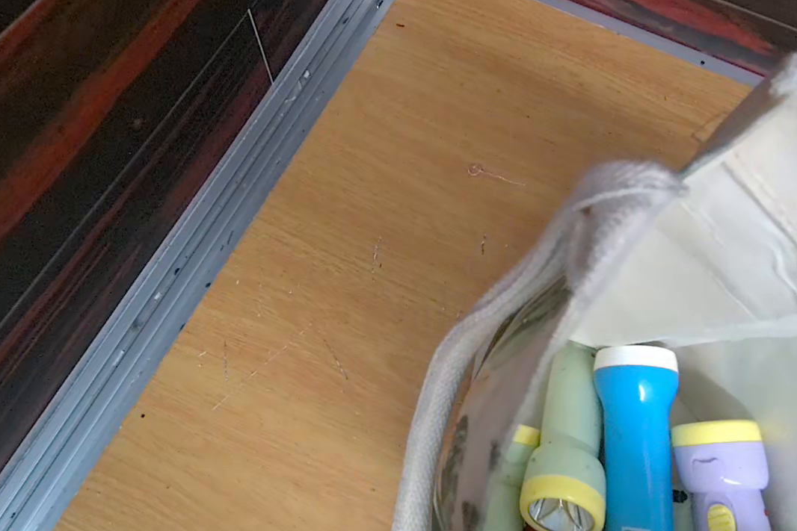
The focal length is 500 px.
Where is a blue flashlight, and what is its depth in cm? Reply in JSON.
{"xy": [635, 371], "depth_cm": 23.3}
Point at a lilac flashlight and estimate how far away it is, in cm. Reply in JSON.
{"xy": [719, 452], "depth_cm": 23.4}
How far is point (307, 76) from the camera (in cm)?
48.0
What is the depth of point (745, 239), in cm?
14.5
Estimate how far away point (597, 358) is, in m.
0.243
